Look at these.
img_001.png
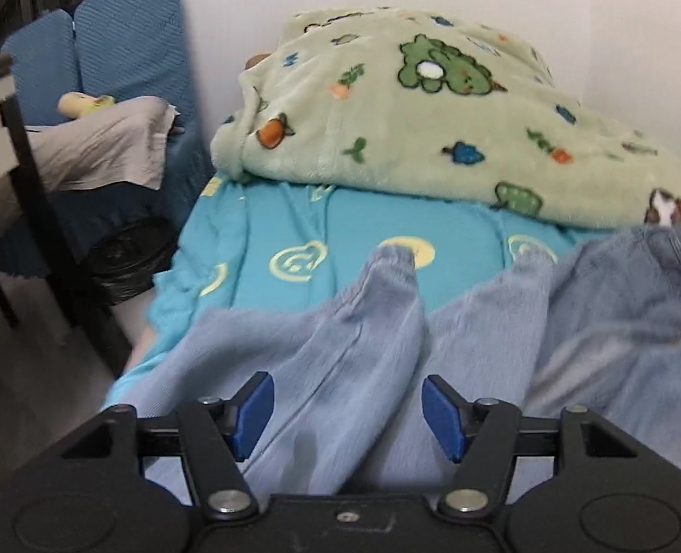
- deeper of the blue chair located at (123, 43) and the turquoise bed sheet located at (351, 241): the blue chair
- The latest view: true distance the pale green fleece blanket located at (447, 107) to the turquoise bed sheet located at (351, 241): 27.6 cm
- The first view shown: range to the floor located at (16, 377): 80.2 cm
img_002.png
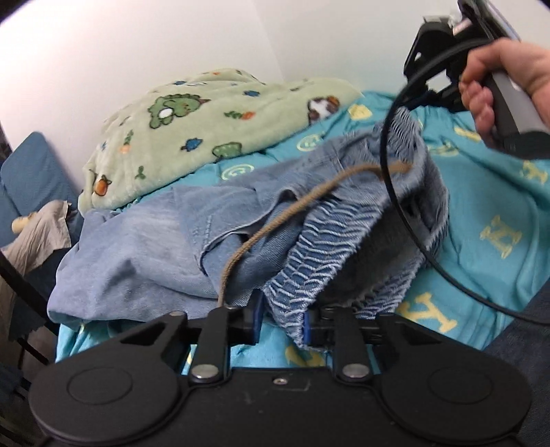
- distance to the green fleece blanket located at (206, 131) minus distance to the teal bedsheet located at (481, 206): 35.9 cm
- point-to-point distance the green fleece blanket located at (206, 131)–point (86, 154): 81.6 cm
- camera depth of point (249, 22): 95.1 cm
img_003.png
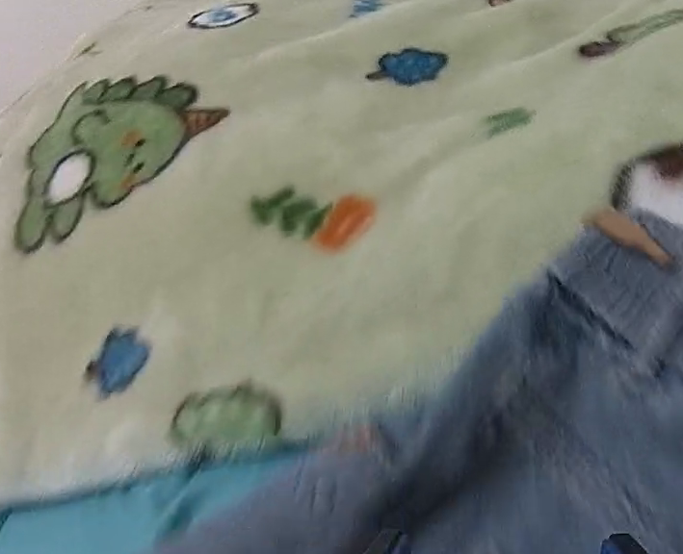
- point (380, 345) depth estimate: 34.8 cm
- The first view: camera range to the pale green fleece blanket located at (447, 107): 56.1 cm
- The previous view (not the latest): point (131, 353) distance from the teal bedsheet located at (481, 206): 33.9 cm
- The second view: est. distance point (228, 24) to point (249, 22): 11.4 cm
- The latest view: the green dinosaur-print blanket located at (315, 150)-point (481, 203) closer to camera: point (481, 203)
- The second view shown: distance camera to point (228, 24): 92.0 cm
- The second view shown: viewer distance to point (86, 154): 91.0 cm
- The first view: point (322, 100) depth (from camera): 58.6 cm
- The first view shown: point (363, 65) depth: 59.8 cm
